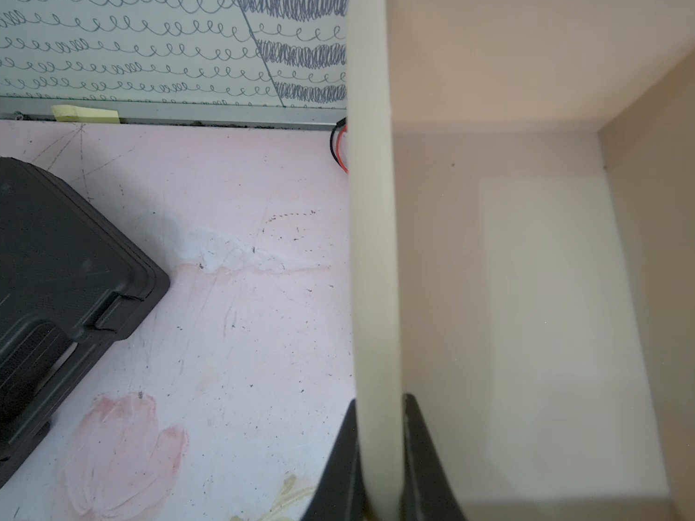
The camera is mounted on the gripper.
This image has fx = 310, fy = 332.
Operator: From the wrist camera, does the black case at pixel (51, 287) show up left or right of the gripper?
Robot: Left, as far as I can tell.
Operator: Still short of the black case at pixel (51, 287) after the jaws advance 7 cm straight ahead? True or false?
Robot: true
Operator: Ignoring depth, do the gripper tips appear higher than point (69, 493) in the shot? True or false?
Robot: True.
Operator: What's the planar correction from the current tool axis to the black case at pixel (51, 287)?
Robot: Move 28.1 cm to the left and 6.7 cm down.
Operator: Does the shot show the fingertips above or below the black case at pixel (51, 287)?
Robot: The fingertips appear below the black case at pixel (51, 287) in the shot.
